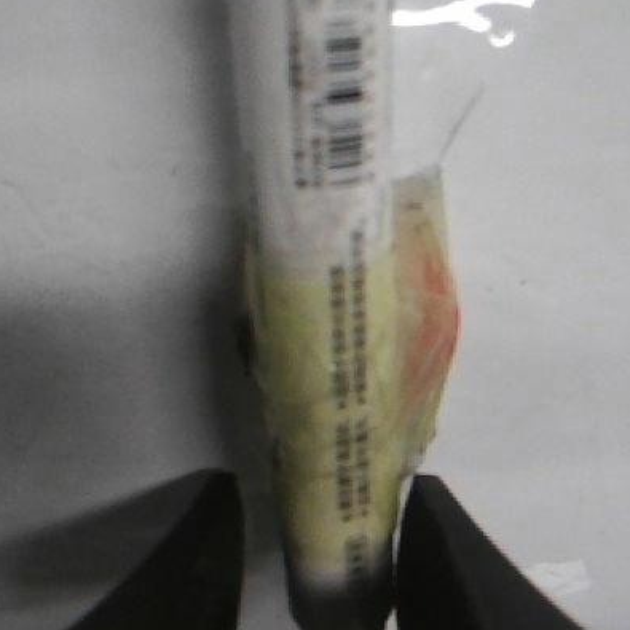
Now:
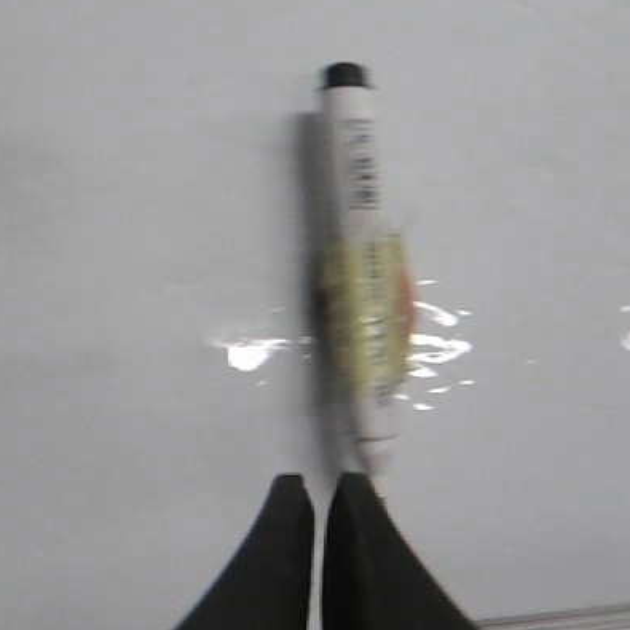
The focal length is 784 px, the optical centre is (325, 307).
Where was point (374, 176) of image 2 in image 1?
[361, 90]
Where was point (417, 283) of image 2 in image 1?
[463, 272]
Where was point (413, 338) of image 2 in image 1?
[448, 376]
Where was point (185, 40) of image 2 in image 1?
out of view
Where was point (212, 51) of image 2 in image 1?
out of view
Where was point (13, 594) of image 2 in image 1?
out of view
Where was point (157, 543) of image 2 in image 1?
out of view
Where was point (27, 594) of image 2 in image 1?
out of view
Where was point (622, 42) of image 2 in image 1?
out of view
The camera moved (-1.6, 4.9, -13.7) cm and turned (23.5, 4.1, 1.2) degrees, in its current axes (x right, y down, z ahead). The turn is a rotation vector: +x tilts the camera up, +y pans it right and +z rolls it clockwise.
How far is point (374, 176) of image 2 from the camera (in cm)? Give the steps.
In image 1: (361, 90)
Lens distortion: small
Without the rotation = (361, 90) rotated by (-23.5, -4.1, -1.2) degrees = (303, 418)
Parallax in y = 418 - 176 = 242 px
Pixels from centre = 418 - 307 = 111 px
Depth = (focal length * move down - pixels from centre * move ahead) / parallax = (784 * 4.9 - 111 * (-13.7)) / 242 = (3841.6 - (-1520.7)) / 242 = 5362.3 / 242 = 22.2 cm
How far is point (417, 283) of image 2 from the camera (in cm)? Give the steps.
In image 1: (463, 272)
Lens distortion: small
Without the rotation = (463, 272) rotated by (-23.5, -4.1, -1.2) degrees = (415, 603)
Parallax in y = 603 - 283 = 320 px
Pixels from centre = 603 - 307 = 296 px
Depth = (focal length * move down - pixels from centre * move ahead) / parallax = (784 * 4.9 - 296 * (-13.7)) / 320 = (3841.6 - (-4055.2)) / 320 = 7896.8 / 320 = 24.7 cm
